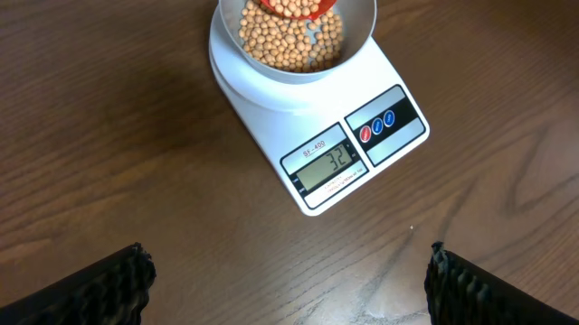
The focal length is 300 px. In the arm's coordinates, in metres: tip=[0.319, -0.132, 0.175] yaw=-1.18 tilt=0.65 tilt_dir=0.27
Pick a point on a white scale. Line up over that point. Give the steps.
White scale: pixel (335, 126)
Where the gripper would land: (271, 235)
Offset right in the image ≈ 0.055 m
Offset up in the image ≈ 0.100 m
Image right, in the arm's axes = (cos(yaw), sin(yaw)) = (cos(-1.18), sin(-1.18)) = (0.381, -0.925)
Image up, in the arm's axes = (-sin(yaw), cos(yaw)) = (0.925, 0.381)
Move = offset right * image right + offset up * image up = 0.055 * (0.381, -0.925) + 0.100 * (0.925, 0.381) = (0.113, -0.013) m
Goal = tip + move = (0.319, -0.132) + (0.113, -0.013) = (0.432, -0.145) m
Length of the move = sqrt(0.113^2 + (-0.013)^2) = 0.114 m
Lined up to begin with (within 0.02 m)? 0.114 >= 0.02, so no
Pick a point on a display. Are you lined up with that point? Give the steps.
Display: pixel (335, 161)
Where the gripper would land: (271, 235)
Offset right in the image ≈ 0.056 m
Offset up in the image ≈ 0.069 m
Image right, in the arm's axes = (cos(yaw), sin(yaw)) = (cos(-1.18), sin(-1.18)) = (0.381, -0.925)
Image up, in the arm's axes = (-sin(yaw), cos(yaw)) = (0.925, 0.381)
Move = offset right * image right + offset up * image up = 0.056 * (0.381, -0.925) + 0.069 * (0.925, 0.381) = (0.085, -0.026) m
Goal = tip + move = (0.319, -0.132) + (0.085, -0.026) = (0.404, -0.158) m
Length of the move = sqrt(0.085^2 + (-0.026)^2) = 0.089 m
Lined up (within 0.02 m)? 0.089 >= 0.02, so no
